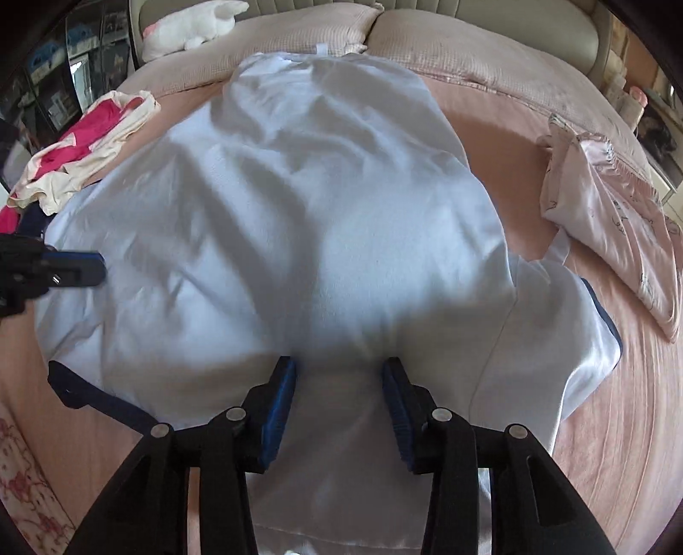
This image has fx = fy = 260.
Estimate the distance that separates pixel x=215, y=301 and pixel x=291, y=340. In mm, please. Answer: About 44 mm apart.
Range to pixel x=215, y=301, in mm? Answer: The depth is 119 mm.
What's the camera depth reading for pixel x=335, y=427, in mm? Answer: 103 mm from the camera.
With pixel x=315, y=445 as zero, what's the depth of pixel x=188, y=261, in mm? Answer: Roughly 23 mm.
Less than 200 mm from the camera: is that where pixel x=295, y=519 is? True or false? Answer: True
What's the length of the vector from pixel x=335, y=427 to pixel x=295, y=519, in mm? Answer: Around 48 mm, point to point.
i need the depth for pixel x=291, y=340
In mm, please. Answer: It's roughly 115 mm from the lens.
